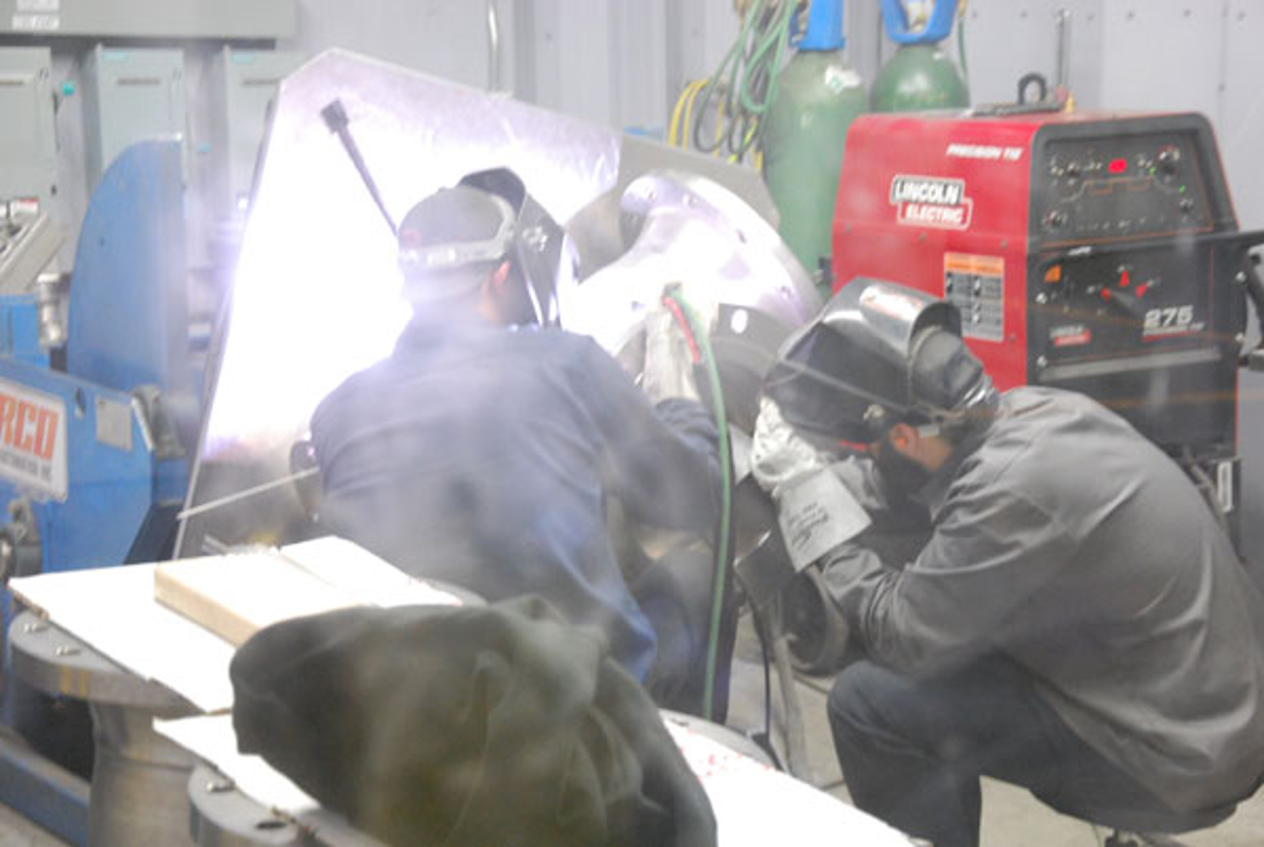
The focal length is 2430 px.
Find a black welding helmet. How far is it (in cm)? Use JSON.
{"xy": [877, 365], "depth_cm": 376.4}
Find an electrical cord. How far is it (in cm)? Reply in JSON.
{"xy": [727, 489], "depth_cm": 390.3}
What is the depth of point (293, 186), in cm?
341.0
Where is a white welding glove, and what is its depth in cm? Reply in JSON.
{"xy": [801, 489], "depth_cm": 383.9}
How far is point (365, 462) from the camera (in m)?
3.63
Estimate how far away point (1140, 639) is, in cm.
435.8
